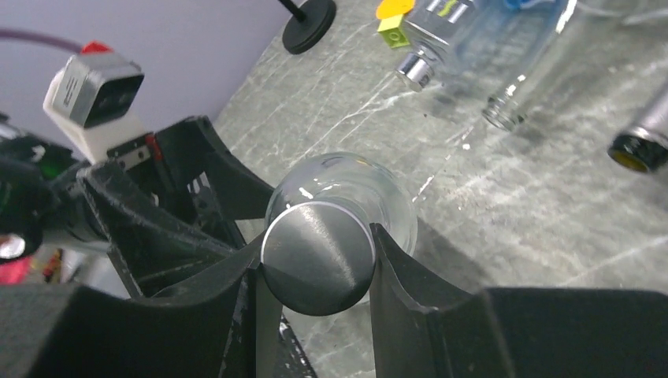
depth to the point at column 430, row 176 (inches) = 13.0
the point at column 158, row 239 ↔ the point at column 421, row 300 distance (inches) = 7.7
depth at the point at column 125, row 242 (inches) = 8.2
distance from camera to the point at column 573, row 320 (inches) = 1.2
